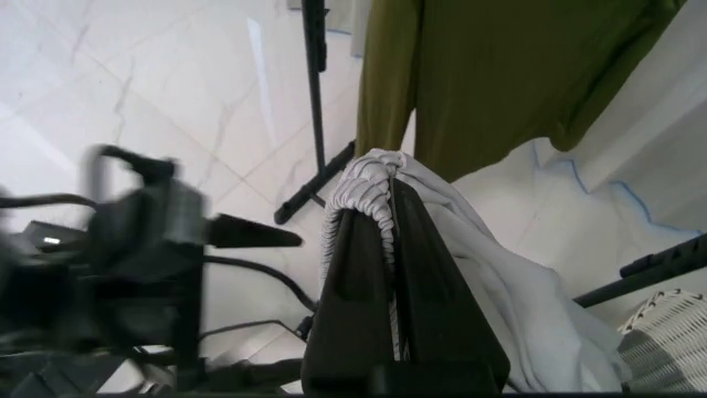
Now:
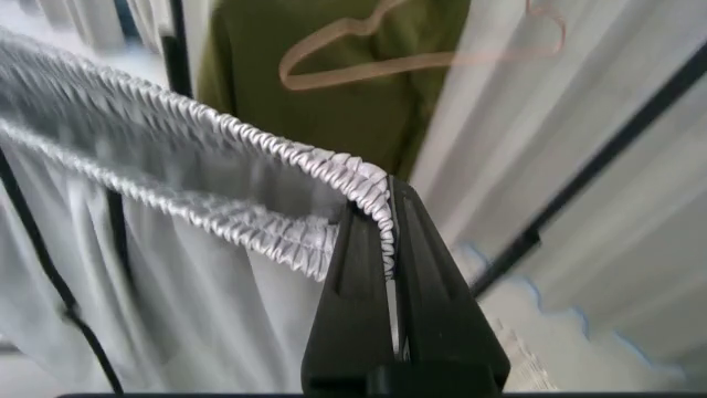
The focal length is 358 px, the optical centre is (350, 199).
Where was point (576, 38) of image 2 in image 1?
out of view
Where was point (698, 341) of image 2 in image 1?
out of view
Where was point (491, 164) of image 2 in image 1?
[699, 88]
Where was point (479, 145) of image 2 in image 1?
[686, 62]
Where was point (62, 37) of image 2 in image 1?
out of view
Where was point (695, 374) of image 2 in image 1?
out of view
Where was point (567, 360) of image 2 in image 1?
out of view
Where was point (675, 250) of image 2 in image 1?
out of view
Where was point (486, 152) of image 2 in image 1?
[696, 71]
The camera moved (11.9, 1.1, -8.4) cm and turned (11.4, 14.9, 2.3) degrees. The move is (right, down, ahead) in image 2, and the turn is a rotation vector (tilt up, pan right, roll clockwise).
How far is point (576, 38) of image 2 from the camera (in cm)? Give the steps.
Match in image 1: out of view, so can't triangulate
Estimated depth ≈ 82.5 cm
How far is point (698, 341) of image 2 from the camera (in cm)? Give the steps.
Match in image 1: out of view, so can't triangulate
Estimated depth ≈ 115.6 cm
